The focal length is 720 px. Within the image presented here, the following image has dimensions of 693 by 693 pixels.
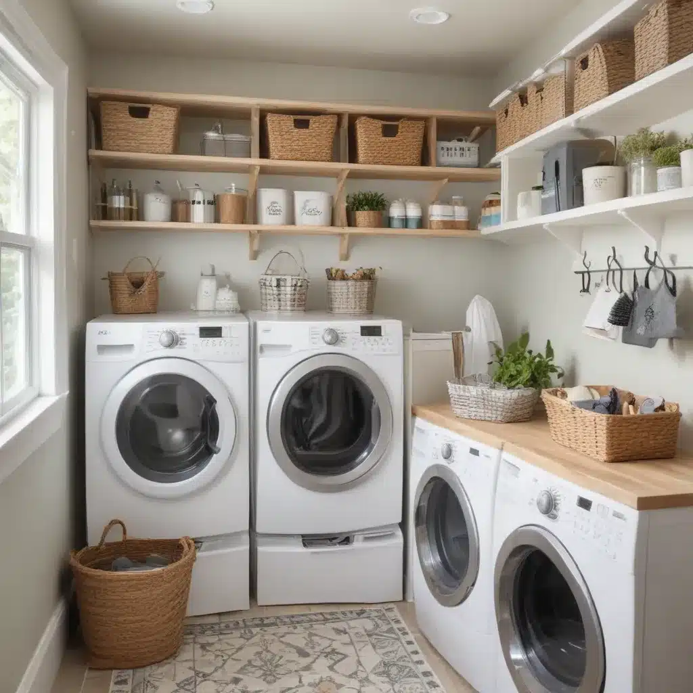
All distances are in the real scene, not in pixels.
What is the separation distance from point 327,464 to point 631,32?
1.91 metres

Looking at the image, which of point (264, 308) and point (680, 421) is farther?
point (264, 308)

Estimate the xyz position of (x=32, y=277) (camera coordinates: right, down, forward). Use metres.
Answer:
(-1.06, -0.23, 2.42)

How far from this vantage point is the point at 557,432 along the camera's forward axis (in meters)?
2.23

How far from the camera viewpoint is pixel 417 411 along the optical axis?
9.52ft

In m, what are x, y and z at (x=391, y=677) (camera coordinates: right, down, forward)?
(0.15, 1.12, 2.42)

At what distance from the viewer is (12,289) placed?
2.21 meters

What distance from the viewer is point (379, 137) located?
3244mm

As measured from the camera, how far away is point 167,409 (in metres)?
2.80

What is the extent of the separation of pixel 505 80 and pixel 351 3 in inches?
42.0

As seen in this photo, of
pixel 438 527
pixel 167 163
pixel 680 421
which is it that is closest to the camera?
pixel 680 421

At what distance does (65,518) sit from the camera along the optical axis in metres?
2.67

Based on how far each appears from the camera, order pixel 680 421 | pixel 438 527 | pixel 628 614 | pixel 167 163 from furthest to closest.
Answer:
1. pixel 167 163
2. pixel 438 527
3. pixel 680 421
4. pixel 628 614

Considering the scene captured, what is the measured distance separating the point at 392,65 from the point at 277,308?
1326 mm

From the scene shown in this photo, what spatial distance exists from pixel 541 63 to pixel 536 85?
40 centimetres

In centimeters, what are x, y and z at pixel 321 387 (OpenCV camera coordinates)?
(-10, 17, 293)

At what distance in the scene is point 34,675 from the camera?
83.7 inches

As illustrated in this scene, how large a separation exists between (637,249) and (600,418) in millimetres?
775

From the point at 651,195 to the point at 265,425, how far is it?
64.1 inches

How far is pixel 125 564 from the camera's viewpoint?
8.59 feet

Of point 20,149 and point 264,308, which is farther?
point 264,308

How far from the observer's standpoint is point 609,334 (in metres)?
2.51

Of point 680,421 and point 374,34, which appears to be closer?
point 680,421
